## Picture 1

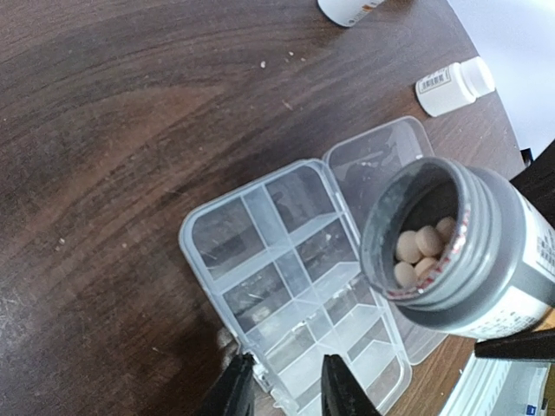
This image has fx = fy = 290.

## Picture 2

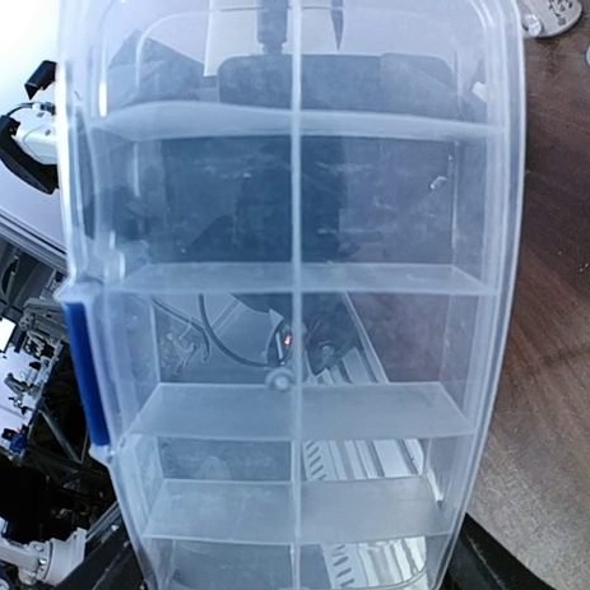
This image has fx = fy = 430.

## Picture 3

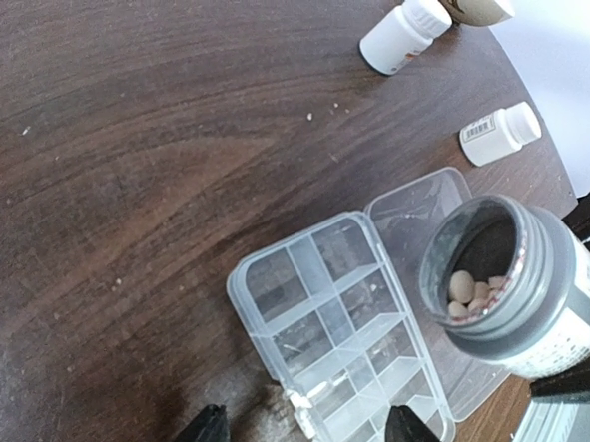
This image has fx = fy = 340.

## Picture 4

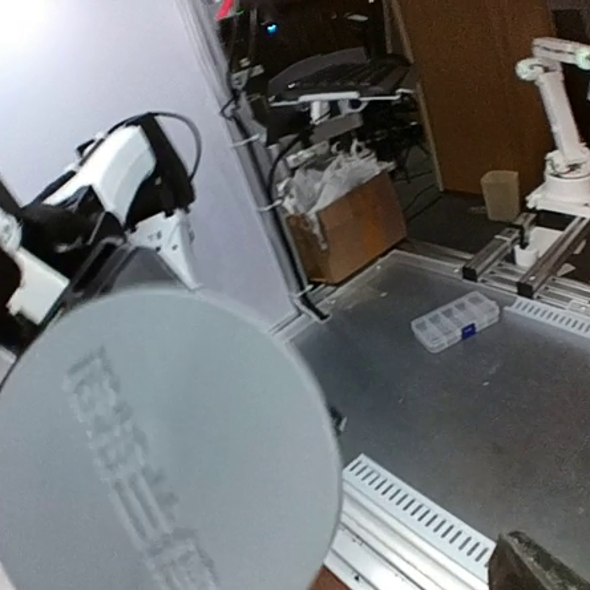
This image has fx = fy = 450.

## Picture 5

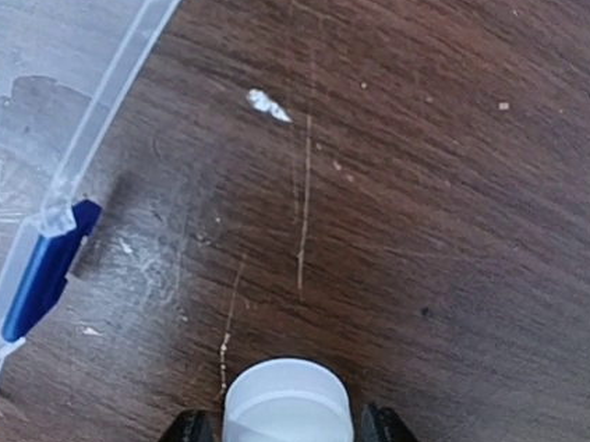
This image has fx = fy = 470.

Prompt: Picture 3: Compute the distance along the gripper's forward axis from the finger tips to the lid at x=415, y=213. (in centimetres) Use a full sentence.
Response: The axial distance from the jaws to the lid at x=415, y=213 is 11.4 centimeters.

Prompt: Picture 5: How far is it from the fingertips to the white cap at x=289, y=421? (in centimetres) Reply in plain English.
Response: Distance from the fingertips to the white cap at x=289, y=421: 0.9 centimeters.

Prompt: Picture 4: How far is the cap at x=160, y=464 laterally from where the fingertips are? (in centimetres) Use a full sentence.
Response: Seen from the wrist camera, the cap at x=160, y=464 is offset from the fingertips by 1.9 centimeters left.

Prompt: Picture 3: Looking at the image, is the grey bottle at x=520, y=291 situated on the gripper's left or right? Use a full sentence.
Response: The grey bottle at x=520, y=291 lies to the gripper's right.

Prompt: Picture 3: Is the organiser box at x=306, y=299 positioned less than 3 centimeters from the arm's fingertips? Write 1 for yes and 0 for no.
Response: 0

